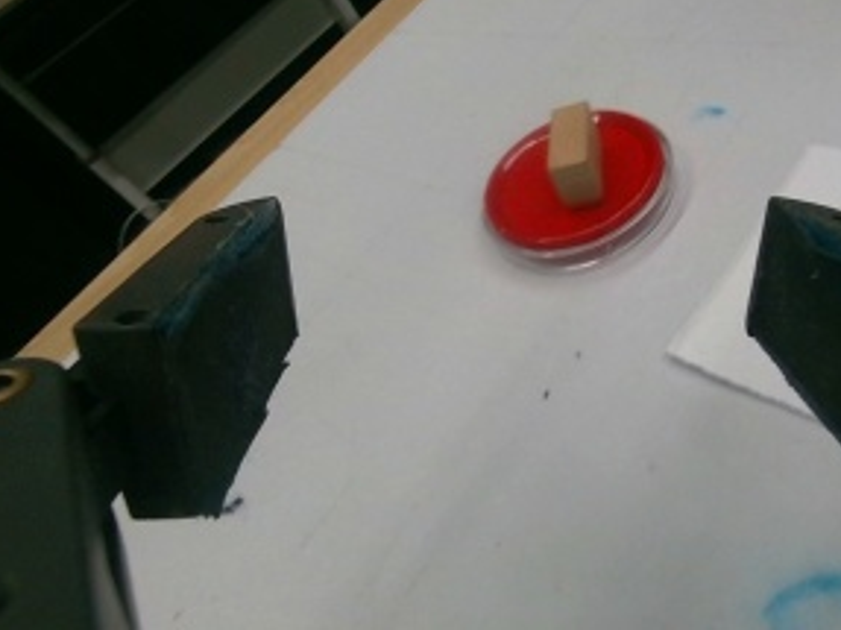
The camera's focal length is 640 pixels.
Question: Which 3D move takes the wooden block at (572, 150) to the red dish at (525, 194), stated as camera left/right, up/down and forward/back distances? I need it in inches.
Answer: left 0.6 inches, down 0.5 inches and forward 1.3 inches

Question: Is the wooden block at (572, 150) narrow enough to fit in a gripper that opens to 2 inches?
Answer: yes

